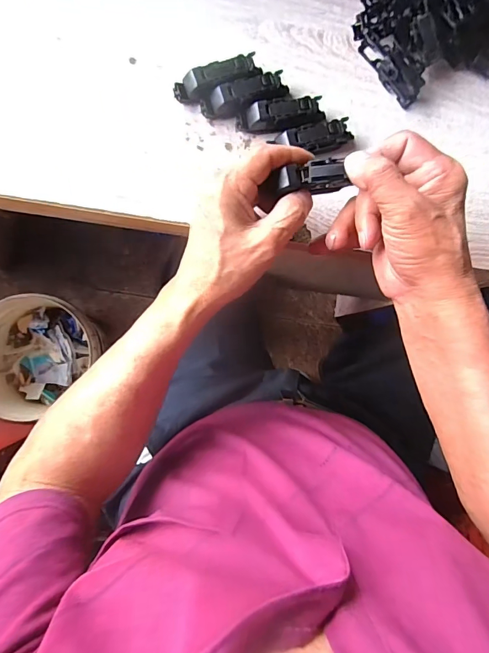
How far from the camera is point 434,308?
27.7 centimetres

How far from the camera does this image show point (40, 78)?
0.347 metres

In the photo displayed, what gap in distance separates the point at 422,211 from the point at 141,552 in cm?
27.6

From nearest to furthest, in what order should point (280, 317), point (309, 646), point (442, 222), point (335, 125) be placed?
point (309, 646)
point (442, 222)
point (335, 125)
point (280, 317)

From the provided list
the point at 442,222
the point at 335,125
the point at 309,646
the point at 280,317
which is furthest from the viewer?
the point at 280,317

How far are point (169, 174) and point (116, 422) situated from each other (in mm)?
217

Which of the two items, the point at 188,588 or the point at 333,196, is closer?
the point at 188,588

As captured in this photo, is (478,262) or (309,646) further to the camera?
(478,262)

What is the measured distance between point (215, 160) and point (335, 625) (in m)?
0.343

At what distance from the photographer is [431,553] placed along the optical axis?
0.245m

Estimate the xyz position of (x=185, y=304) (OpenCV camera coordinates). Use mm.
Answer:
(-43, -16, 293)

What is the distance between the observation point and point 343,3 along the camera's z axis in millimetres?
377

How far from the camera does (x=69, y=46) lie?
34.6 cm

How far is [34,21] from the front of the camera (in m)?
0.345

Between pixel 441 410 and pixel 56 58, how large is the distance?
436mm

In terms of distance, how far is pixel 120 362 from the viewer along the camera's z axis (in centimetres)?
31.5

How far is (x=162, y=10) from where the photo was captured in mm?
356

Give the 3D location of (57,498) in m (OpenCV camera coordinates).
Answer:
(-0.143, 0.132, 0.305)

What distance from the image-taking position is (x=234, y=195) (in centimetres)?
27.3

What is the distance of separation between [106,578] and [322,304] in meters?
1.009

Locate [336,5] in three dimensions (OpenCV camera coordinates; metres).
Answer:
(0.088, -0.305, 0.378)

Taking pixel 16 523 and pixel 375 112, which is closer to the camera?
pixel 16 523

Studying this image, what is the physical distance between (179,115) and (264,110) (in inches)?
3.01
